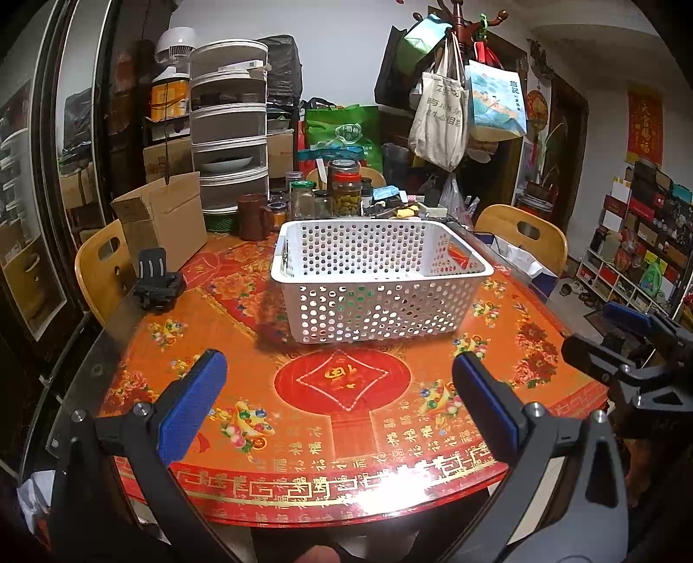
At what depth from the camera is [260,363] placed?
347mm

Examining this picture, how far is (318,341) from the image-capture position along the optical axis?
0.366 m

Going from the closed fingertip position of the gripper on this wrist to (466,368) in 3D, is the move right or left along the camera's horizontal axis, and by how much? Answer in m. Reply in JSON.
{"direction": "right", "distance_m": 0.053}

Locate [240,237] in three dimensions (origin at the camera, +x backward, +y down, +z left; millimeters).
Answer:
(-703, -99, 276)

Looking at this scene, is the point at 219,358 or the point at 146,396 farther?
the point at 146,396

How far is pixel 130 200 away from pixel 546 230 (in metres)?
1.159

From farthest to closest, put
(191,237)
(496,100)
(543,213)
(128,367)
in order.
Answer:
(543,213) → (496,100) → (191,237) → (128,367)

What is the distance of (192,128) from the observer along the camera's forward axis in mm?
593

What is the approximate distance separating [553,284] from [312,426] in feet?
2.620

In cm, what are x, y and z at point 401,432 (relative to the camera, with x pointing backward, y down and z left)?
(-26.3, 18.4, -7.2)

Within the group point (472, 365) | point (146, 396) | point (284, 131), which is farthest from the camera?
point (284, 131)

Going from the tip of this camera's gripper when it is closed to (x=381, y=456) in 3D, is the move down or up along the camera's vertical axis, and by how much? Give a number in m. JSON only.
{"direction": "down", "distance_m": 0.165}

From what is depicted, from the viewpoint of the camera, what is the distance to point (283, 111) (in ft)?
3.260

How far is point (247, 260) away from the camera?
600 millimetres

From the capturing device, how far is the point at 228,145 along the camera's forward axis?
613 mm

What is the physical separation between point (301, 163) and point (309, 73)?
62.5 cm

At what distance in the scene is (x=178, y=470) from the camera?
191 millimetres

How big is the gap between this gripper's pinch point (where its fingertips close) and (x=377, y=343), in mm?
277

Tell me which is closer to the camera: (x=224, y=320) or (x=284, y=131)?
(x=224, y=320)

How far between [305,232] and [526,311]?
47.9 centimetres

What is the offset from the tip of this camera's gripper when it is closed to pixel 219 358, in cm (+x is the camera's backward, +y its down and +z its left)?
(2.5, 0.3, 5.3)

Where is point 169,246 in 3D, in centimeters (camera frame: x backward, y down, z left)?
(-49.6, -5.8, 37.2)

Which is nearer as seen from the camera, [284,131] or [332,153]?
[284,131]

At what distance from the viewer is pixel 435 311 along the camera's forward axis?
354 millimetres

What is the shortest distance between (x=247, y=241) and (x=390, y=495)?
2.146ft

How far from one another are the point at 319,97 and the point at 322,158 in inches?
19.14

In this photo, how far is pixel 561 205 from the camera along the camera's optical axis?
2260 mm
